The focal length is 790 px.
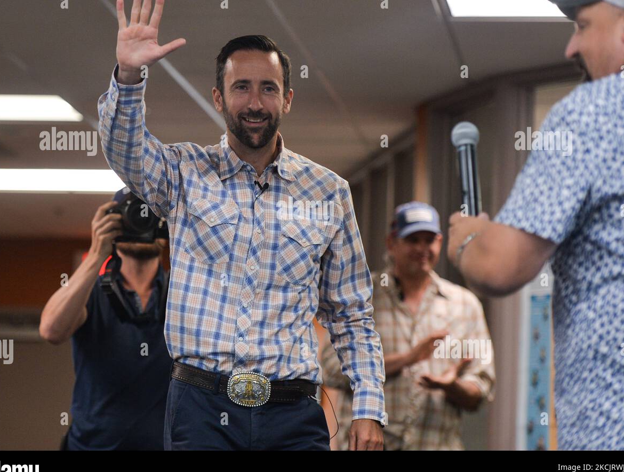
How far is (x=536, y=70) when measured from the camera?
310 cm

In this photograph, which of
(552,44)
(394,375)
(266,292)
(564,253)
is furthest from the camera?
(552,44)

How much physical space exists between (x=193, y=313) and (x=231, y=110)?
0.42 m

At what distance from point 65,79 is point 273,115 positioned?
167 centimetres

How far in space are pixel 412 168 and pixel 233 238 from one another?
6.44 feet

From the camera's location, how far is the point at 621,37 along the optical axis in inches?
41.5

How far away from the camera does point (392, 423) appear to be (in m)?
2.35

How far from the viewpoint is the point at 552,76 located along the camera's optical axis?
311cm

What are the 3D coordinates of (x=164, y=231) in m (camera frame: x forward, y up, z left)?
(1.96, 0.01, 0.37)

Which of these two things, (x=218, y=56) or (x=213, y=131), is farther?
(x=213, y=131)

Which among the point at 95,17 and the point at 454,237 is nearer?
the point at 454,237

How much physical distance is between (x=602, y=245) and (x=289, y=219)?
698 millimetres

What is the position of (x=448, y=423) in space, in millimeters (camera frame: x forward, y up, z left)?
(2367, -560, -408)

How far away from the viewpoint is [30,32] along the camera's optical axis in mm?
2829

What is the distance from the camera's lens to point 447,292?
254cm

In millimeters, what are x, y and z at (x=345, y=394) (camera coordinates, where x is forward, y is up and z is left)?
(2403, -480, -103)

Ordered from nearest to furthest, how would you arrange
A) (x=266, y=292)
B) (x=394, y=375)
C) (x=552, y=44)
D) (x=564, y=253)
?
(x=564, y=253)
(x=266, y=292)
(x=394, y=375)
(x=552, y=44)

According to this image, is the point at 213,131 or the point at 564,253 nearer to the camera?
the point at 564,253

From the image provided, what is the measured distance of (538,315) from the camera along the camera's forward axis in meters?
3.06

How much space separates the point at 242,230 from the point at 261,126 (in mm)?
217

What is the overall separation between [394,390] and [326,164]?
945 millimetres

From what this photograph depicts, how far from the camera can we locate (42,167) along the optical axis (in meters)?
3.28

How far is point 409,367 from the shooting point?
2.40 meters
